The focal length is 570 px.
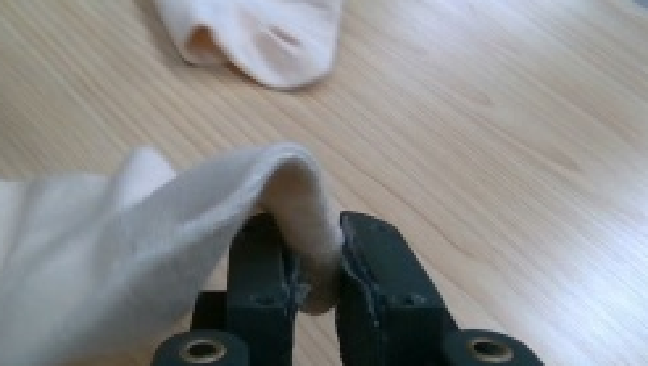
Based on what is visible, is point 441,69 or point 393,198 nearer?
point 393,198

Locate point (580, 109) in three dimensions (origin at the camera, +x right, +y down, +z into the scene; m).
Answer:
(0.131, -0.037, 0.312)

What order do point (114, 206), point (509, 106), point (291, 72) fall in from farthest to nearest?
1. point (509, 106)
2. point (291, 72)
3. point (114, 206)

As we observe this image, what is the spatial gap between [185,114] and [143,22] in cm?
5.9

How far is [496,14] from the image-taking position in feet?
1.189

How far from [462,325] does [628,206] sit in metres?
0.123

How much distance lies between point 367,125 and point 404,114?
23 millimetres

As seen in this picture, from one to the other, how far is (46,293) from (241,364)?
6.9cm

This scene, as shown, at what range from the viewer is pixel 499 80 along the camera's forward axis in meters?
0.305

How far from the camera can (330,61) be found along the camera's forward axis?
0.254 metres

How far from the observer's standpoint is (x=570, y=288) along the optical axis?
0.212 m

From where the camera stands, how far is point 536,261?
216 mm

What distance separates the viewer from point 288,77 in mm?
237

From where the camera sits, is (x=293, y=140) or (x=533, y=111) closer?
(x=293, y=140)

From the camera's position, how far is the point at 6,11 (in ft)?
0.711

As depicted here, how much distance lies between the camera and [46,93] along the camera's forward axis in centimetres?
19.3

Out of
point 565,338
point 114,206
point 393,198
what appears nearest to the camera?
point 114,206

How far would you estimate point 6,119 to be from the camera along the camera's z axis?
0.585 feet

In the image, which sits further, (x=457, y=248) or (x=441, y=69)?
(x=441, y=69)

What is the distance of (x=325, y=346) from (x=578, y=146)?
183 mm

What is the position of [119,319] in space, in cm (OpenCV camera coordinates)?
(-3.7, 2.5, 10.0)

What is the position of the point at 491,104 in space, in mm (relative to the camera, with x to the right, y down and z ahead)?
(79, -37, 286)

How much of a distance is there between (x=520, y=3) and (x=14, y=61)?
0.309m
